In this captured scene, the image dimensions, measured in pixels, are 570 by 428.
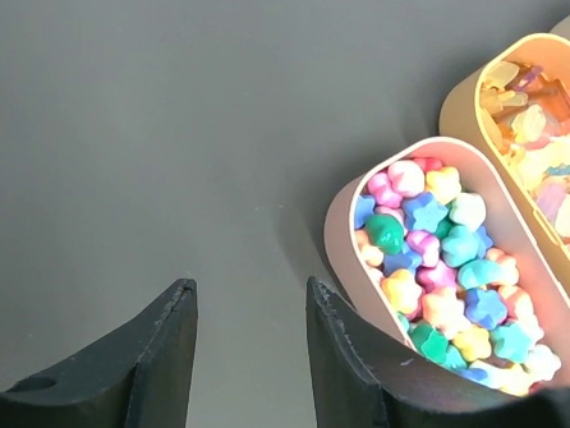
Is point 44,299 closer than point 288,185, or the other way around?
point 44,299

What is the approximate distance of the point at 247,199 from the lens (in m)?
0.283

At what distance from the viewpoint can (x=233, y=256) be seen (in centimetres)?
27.5

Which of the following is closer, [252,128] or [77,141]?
[77,141]

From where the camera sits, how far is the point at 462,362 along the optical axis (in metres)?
0.287

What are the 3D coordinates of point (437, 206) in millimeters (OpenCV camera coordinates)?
(84, -4, 282)

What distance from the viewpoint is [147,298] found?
0.256 meters

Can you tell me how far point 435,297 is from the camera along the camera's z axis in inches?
11.03

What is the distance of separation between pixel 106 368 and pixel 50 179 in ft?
0.652

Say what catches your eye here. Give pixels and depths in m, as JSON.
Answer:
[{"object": "candies", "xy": [445, 277], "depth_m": 0.291}, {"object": "trays", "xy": [343, 239], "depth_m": 0.265}]

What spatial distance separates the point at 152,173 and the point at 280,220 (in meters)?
0.076

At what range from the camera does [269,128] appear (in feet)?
0.968

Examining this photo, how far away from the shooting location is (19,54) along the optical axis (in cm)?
25.6

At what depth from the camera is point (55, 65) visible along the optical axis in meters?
0.261

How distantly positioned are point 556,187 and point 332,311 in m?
0.280

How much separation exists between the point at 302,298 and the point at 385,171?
0.087 metres

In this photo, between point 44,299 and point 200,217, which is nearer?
point 44,299

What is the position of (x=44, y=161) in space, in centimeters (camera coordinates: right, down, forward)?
(-12.5, -2.7, 25.1)
